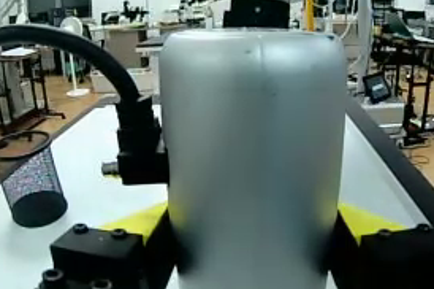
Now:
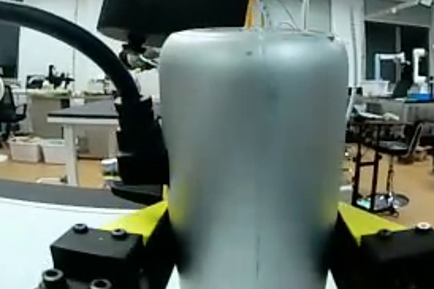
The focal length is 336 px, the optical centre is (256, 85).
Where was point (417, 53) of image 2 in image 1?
out of view
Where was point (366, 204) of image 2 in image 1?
[418, 122]
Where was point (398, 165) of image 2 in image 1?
out of view
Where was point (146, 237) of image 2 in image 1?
on the gripper
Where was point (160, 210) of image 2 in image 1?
on the gripper
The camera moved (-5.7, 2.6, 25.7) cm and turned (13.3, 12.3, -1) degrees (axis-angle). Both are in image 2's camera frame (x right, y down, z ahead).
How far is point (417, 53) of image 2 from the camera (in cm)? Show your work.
Match in image 1: out of view, so can't triangulate
Estimated depth ≈ 436.7 cm
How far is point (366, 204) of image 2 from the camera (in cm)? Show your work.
Match in image 1: (418, 122)
Lens distortion: too large to triangulate
Estimated depth ≈ 223.7 cm
